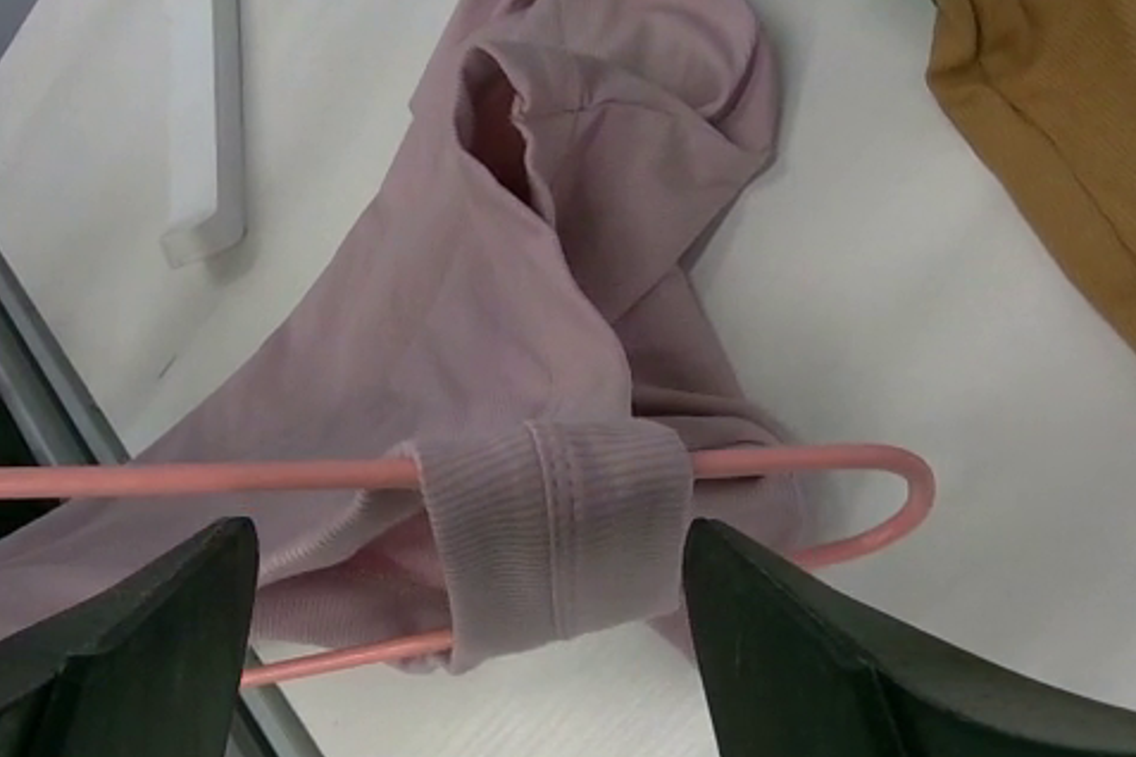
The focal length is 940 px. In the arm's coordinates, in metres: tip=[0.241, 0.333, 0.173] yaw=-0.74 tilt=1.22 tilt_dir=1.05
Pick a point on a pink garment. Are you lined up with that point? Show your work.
Pink garment: at (503, 329)
Going straight down, the gripper lands at: (482, 547)
Offset right in the image ≈ -0.051 m (measured parallel to the ground, though from here the point appears right of the landing spot)
Offset up in the image ≈ 0.086 m
Image right, in the arm's axes = (cos(yaw), sin(yaw)) = (cos(-0.74), sin(-0.74)) = (0.738, -0.674)
Image up, in the arm's axes = (-sin(yaw), cos(yaw)) = (0.674, 0.738)
Move = offset right × image right + offset up × image up = -0.051 × (0.738, -0.674) + 0.086 × (0.674, 0.738) = (0.020, 0.098) m
Goal = tip + move = (0.241, 0.333) + (0.020, 0.098) = (0.261, 0.431) m
Distance to move = √(0.020² + 0.098²) = 0.100 m
Lined up (within 0.02 m)? 0.100 ≥ 0.02, so no
